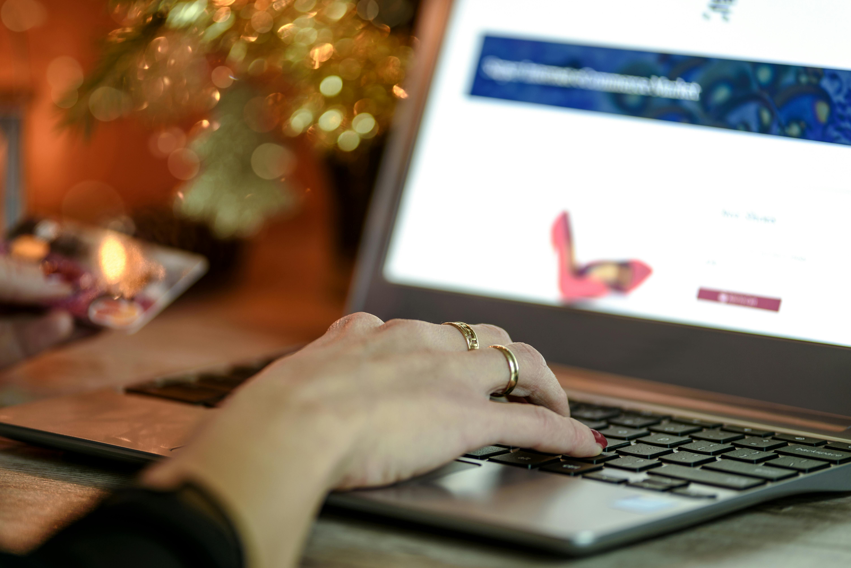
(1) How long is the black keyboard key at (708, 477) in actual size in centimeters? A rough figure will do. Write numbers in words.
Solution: Five centimetres.
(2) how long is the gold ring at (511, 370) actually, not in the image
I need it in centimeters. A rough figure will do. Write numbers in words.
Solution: Two centimetres.
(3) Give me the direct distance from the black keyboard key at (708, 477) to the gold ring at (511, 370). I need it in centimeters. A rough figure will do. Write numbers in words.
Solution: Nine centimetres.
